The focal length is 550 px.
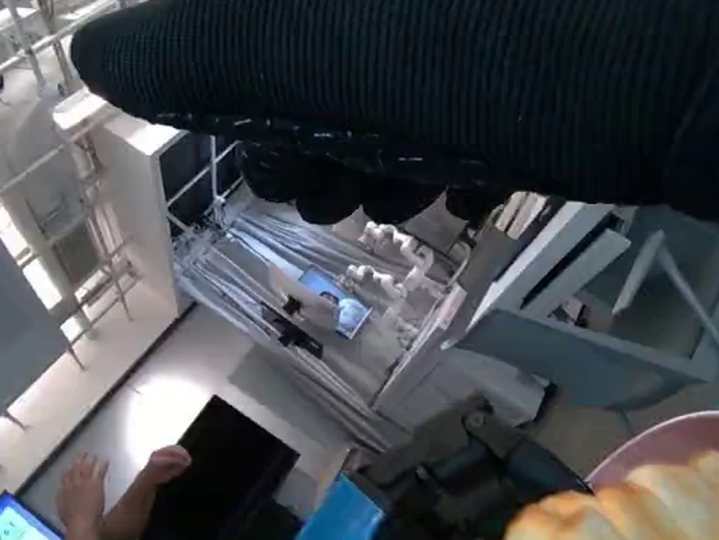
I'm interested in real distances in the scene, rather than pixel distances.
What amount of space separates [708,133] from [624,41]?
0.045ft

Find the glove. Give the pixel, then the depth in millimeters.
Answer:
[465, 71], 68 millimeters

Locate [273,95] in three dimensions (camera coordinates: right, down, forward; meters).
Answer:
(-0.012, -0.024, 0.076)

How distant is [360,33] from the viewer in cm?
7.0

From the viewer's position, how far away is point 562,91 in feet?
0.21

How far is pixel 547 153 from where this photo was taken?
69mm

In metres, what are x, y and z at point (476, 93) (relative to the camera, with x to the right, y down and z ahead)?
(0.014, -0.022, 0.069)

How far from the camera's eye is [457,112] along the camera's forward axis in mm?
70

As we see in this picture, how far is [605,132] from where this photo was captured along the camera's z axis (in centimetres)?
6.6

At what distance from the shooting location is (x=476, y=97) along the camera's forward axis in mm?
69

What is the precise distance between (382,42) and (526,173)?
0.081ft

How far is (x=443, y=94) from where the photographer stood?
0.07 metres

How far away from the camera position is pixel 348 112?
74 millimetres

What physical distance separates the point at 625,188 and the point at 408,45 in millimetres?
32
